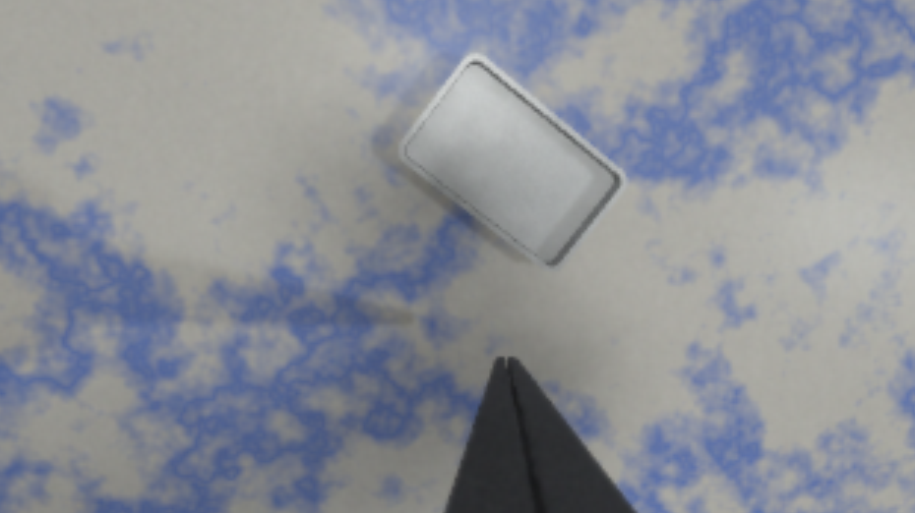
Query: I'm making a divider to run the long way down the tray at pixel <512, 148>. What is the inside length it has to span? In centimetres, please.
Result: 6
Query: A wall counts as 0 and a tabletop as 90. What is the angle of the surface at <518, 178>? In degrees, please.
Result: 90
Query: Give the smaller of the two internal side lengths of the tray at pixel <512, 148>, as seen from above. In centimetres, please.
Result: 4
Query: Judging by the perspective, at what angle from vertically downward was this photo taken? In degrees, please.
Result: 12
